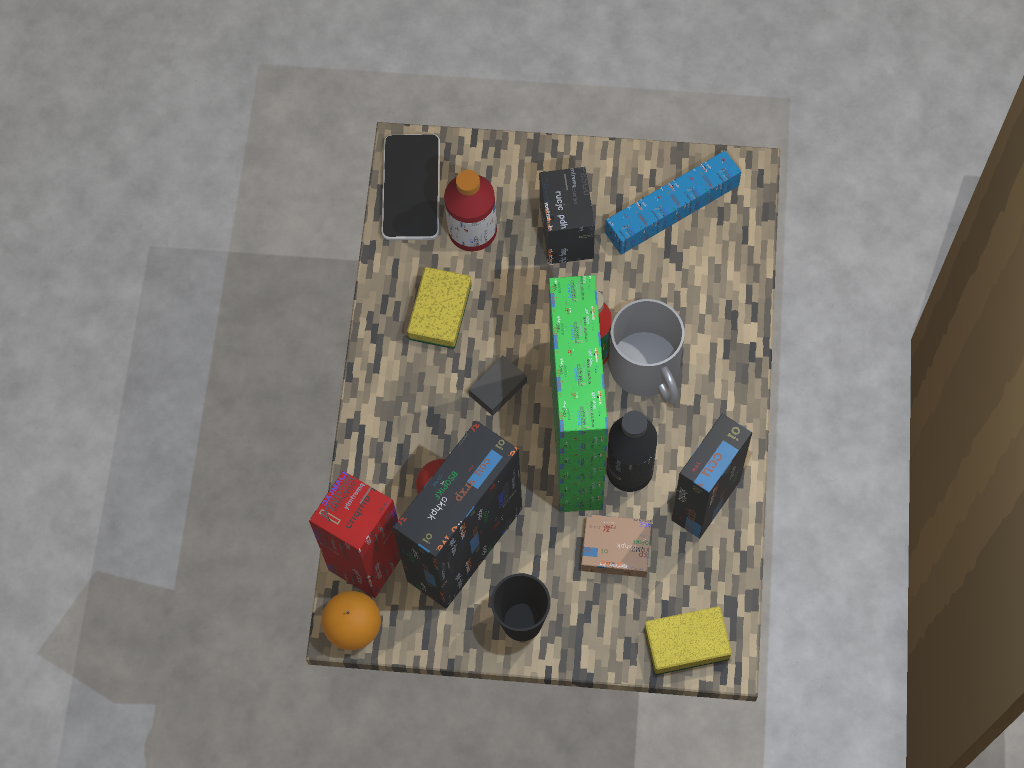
The spot at pixel (282, 398) and the phone seen at (411, 187) are two feet apart.
From the look of it, the phone seen at (411, 187) is eight feet from the camera.
The spot at pixel (365, 342) appears at a camera distance of eight feet.
Measured from the camera, the box seen at (357, 533) is seven feet away.
Between the spot at pixel (767, 331) and the spot at pixel (282, 398), the one closer to the camera is the spot at pixel (767, 331).
The real-world distance between the spot at pixel (365, 342) and the sponge seen at (687, 640) is approximately two feet.
